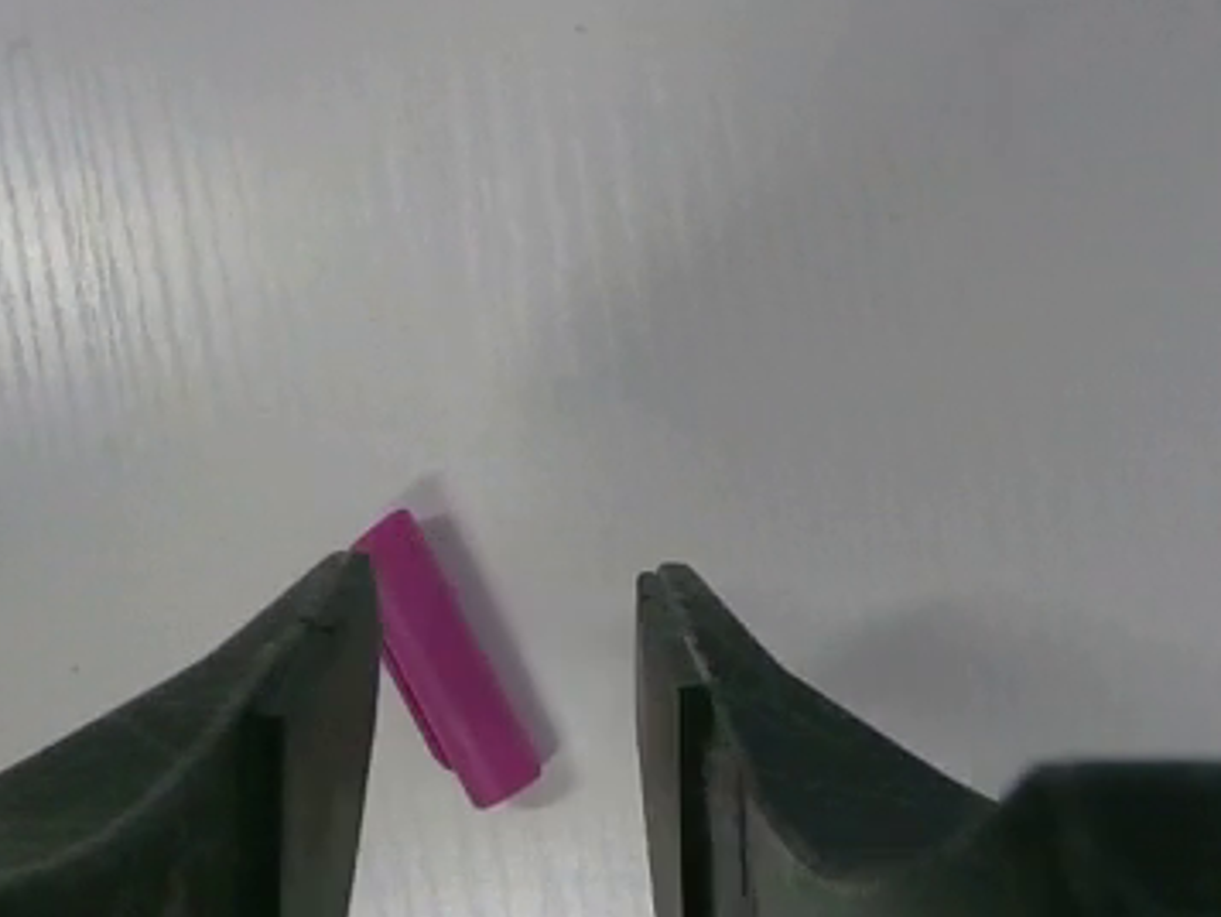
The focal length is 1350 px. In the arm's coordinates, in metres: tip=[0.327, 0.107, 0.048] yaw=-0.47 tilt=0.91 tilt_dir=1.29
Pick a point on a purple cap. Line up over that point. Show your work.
Purple cap: pixel (446, 679)
Where the gripper would land: (604, 544)
Offset right in the image ≈ -0.020 m
Offset up in the image ≈ -0.019 m
Image right, in the arm's axes = (cos(yaw), sin(yaw)) = (cos(-0.47), sin(-0.47)) = (0.892, -0.453)
Image up, in the arm's axes = (-sin(yaw), cos(yaw)) = (0.453, 0.892)
Move = offset right × image right + offset up × image up = -0.020 × (0.892, -0.453) + (-0.019) × (0.453, 0.892) = (-0.026, -0.008) m
Target = tip + move = (0.327, 0.107) + (-0.026, -0.008) = (0.301, 0.099) m
Distance to move = √((-0.026)² + (-0.008)²) = 0.027 m
Lined up already (within 0.02 m)? 0.027 ≥ 0.02, so no
